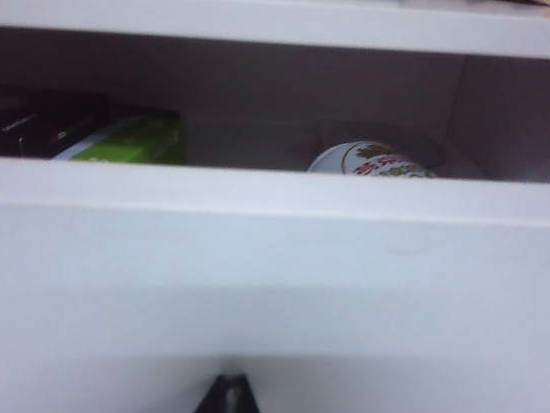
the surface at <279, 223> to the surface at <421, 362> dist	5 cm
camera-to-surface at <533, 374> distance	11 cm
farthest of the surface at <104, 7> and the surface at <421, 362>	The surface at <104, 7>
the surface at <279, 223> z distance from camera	9 cm
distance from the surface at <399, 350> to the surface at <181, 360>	5 cm
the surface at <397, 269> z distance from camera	9 cm
